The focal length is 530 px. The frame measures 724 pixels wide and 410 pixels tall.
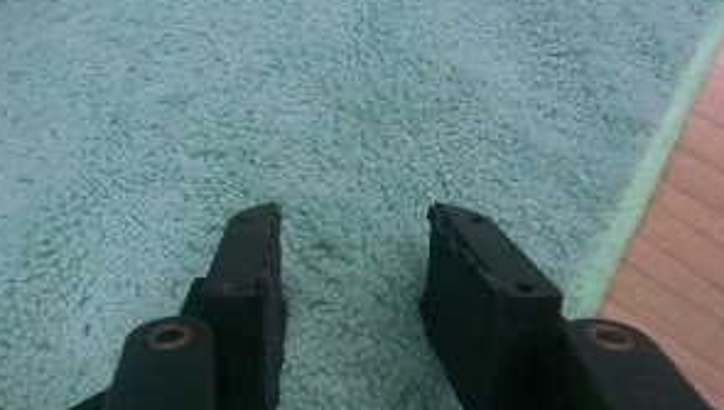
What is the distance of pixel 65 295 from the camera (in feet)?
0.300

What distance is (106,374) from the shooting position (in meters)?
0.085

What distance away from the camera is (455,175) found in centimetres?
11.3

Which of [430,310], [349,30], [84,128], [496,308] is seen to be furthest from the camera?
[349,30]

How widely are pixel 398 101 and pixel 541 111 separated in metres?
0.032

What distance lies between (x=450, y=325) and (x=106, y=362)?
0.058 m

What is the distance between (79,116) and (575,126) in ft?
0.371

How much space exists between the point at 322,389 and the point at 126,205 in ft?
0.173

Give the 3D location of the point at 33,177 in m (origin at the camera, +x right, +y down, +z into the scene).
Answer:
(-0.069, -0.006, 0.105)

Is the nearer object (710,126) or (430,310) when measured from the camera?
(430,310)

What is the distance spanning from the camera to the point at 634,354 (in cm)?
6.7

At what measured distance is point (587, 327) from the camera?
0.235 ft

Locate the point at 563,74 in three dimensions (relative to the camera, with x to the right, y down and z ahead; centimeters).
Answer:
(4.8, -3.1, 13.4)

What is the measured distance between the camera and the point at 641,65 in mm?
137

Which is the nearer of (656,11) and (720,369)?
(720,369)

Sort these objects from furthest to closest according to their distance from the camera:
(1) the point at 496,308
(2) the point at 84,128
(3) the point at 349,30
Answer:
(3) the point at 349,30
(2) the point at 84,128
(1) the point at 496,308

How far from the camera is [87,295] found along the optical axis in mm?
92

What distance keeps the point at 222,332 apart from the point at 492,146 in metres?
0.075

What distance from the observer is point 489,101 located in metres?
0.127

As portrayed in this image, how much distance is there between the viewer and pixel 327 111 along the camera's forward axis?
123 millimetres

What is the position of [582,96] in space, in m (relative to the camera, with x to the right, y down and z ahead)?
(0.051, -0.025, 0.130)

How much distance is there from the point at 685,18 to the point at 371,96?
0.290ft
